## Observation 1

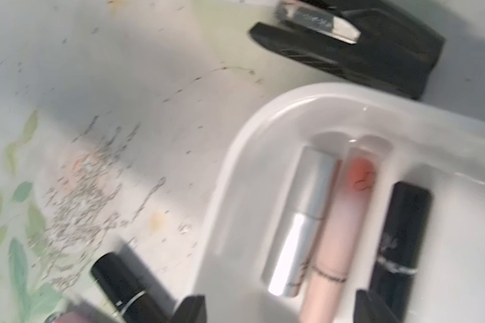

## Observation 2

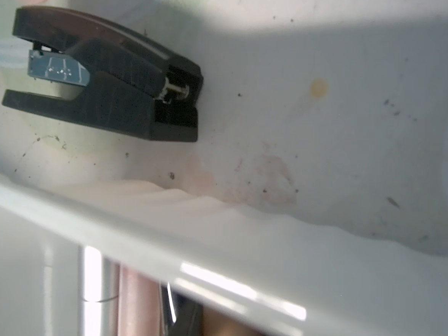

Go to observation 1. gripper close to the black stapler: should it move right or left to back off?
Left

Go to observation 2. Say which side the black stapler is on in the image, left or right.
Left

